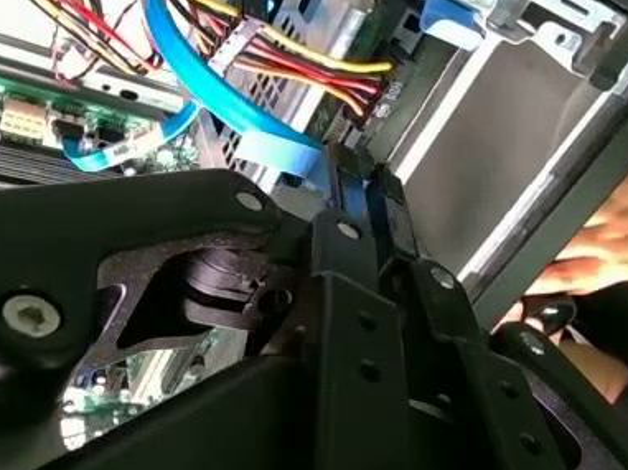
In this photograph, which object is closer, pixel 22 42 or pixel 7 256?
pixel 7 256

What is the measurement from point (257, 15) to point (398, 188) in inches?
2.02

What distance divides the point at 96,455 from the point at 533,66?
0.23 meters

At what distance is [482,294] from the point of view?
237mm

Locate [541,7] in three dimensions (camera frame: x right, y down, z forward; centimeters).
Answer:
(6.5, -6.5, 18.6)

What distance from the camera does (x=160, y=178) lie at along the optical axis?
0.11m

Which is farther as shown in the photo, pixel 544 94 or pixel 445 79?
pixel 544 94

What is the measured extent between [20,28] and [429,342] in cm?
26.1

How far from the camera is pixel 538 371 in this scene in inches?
4.52

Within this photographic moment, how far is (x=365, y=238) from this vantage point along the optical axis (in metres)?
0.12

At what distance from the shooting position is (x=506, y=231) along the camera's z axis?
227mm

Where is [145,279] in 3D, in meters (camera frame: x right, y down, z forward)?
(-0.025, 0.007, 0.098)

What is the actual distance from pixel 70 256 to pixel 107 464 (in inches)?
1.11

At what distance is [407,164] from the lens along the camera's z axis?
21.1 cm

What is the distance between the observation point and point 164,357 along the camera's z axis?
43.7 cm

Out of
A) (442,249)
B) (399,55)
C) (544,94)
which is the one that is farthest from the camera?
(442,249)

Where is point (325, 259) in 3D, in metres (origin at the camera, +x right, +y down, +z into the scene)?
(0.002, 0.004, 0.113)

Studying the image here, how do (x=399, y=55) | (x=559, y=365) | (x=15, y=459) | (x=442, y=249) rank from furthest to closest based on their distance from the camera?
(x=442, y=249), (x=399, y=55), (x=559, y=365), (x=15, y=459)

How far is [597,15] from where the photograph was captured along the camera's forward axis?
17.6 cm

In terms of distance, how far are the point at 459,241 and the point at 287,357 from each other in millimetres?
186

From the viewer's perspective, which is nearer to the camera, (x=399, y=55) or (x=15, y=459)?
(x=15, y=459)

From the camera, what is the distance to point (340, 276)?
10.1 cm
